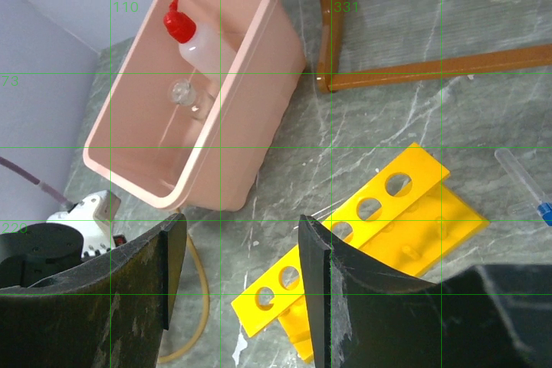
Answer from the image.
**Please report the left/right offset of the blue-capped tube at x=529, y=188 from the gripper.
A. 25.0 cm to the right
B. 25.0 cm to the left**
A.

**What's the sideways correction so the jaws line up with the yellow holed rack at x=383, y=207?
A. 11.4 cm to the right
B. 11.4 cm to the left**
A.

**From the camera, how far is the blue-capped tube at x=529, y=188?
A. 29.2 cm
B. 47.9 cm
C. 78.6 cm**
A.

